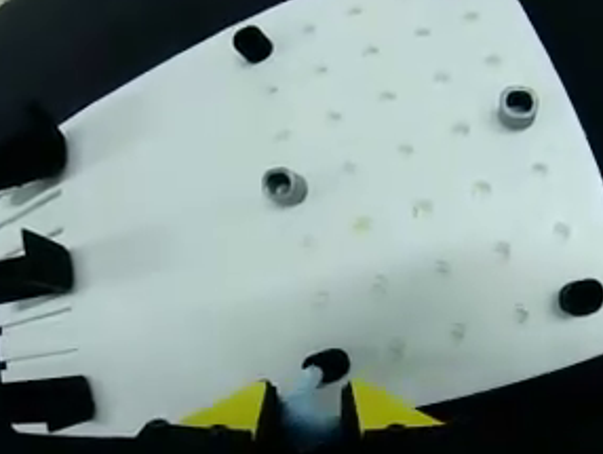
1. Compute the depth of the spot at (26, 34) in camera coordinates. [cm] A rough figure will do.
26 cm
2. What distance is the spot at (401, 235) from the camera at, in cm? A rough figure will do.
14 cm
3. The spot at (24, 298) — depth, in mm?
186 mm
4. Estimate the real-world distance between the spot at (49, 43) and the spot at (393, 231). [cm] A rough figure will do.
25 cm
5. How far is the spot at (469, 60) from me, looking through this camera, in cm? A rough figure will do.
14 cm
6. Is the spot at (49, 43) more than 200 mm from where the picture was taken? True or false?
True
